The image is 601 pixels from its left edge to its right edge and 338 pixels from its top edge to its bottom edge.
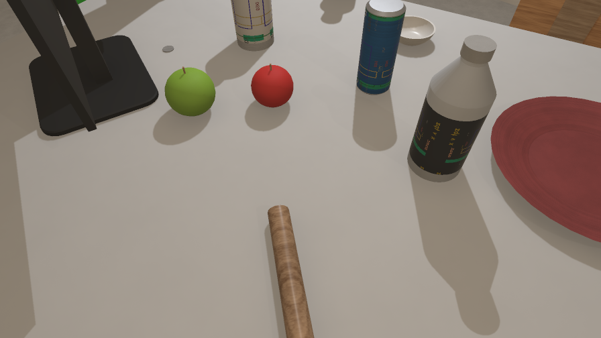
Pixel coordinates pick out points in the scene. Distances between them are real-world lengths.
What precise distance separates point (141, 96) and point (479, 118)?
0.472 m

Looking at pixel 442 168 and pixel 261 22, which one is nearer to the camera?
pixel 442 168

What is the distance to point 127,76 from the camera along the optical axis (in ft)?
1.985

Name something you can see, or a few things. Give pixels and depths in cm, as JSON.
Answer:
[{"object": "bowl", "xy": [416, 30], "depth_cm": 69.0}, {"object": "bottle", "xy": [453, 112], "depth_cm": 38.6}, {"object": "monitor", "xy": [100, 88], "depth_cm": 58.7}, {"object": "can", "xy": [379, 45], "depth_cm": 51.2}]

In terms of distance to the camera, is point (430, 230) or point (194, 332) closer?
point (194, 332)

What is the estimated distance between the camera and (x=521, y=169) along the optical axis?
0.470 m

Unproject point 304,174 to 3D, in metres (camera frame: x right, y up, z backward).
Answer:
(0.006, -0.007, -0.481)

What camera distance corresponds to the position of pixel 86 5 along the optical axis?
0.786 meters

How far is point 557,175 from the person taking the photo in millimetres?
470

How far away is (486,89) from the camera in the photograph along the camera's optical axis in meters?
0.375

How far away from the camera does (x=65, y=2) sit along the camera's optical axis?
0.498 m

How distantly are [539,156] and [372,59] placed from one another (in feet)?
0.844

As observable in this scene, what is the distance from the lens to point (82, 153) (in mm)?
511

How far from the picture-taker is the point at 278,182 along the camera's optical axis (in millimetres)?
474

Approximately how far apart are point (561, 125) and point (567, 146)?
0.128 ft

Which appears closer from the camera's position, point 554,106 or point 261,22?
point 554,106

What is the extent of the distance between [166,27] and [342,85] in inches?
14.81

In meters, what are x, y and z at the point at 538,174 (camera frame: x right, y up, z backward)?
(0.300, -0.007, -0.471)
